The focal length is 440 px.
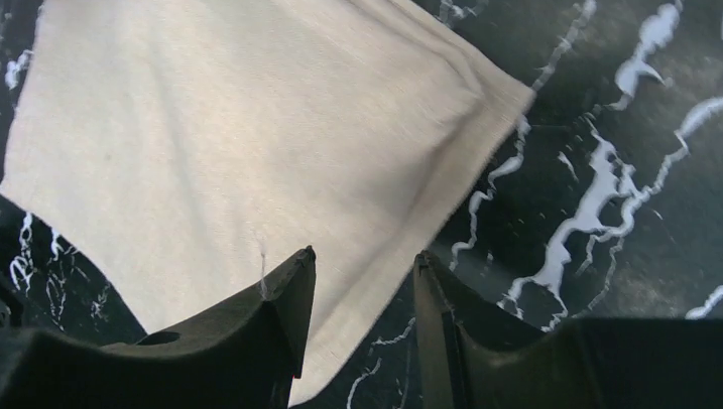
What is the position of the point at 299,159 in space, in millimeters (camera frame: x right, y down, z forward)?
(-29, -21, 209)

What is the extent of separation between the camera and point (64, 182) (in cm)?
30.5

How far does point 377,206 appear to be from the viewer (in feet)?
0.654

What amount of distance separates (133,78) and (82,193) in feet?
0.339

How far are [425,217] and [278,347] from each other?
4.37 inches

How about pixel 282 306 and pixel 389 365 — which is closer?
pixel 282 306

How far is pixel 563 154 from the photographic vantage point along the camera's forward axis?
16.1 cm

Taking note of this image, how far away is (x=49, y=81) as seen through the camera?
0.283 m

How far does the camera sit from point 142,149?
0.853 ft

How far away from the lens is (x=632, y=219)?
15.5cm

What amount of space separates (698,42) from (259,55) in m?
0.173

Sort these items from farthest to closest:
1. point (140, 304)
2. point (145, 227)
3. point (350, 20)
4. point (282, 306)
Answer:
point (140, 304)
point (145, 227)
point (350, 20)
point (282, 306)

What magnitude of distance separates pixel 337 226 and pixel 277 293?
11.0cm

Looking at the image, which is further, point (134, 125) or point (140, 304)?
point (140, 304)

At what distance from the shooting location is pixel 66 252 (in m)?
0.335

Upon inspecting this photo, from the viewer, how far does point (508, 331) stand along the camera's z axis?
7.4 centimetres

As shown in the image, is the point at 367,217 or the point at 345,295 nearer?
the point at 367,217

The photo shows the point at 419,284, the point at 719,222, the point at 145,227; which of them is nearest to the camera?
the point at 419,284

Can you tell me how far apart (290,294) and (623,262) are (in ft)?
0.419

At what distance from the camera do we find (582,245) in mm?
165

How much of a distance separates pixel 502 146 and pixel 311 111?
87 millimetres

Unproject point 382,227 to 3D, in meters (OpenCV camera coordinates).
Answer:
(0.010, 0.010, 0.200)

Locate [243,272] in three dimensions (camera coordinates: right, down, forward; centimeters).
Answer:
(-6.5, 3.7, 24.4)
